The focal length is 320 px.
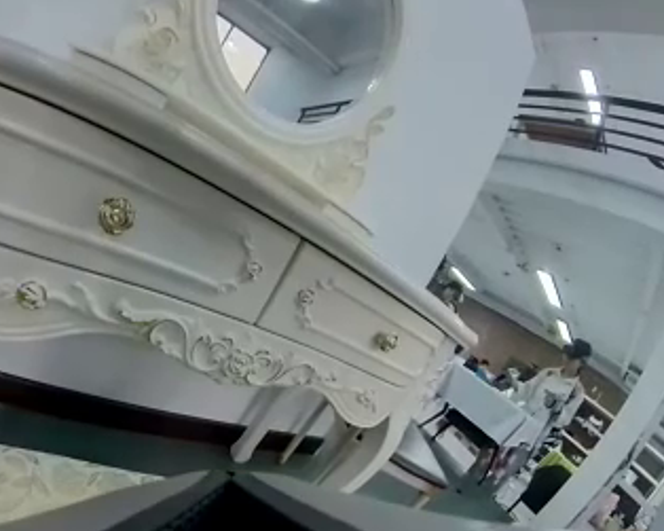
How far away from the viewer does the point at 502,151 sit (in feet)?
11.231

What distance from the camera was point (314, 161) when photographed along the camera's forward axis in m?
0.772

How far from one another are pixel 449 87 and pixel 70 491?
4.188ft

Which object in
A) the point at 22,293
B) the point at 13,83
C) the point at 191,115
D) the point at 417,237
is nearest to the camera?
the point at 13,83

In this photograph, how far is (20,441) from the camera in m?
0.441

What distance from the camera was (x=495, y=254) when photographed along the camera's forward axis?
5.157 m

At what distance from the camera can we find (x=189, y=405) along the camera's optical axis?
832 mm

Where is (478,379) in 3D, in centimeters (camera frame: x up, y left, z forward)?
(-72.7, -102.1, 211.5)

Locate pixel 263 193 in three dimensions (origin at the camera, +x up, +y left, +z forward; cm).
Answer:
(7.0, 6.3, 30.5)

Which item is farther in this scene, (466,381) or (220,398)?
(466,381)

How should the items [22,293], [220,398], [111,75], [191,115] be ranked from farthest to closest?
[220,398] > [191,115] > [111,75] > [22,293]

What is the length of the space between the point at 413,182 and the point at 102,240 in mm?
931

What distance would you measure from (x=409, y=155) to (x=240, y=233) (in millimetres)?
778

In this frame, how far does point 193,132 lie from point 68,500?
0.342 meters

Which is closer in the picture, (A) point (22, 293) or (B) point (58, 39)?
(A) point (22, 293)

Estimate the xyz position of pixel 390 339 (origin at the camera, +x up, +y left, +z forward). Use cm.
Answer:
(-10.6, -8.8, 47.7)

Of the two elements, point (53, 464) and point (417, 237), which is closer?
point (53, 464)

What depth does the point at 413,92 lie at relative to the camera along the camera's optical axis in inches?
35.69

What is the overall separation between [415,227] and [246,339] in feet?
2.768

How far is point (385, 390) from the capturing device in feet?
1.748

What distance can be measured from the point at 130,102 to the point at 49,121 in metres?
0.063

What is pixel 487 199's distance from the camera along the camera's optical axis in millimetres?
4329

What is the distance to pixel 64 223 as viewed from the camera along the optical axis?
0.200 metres
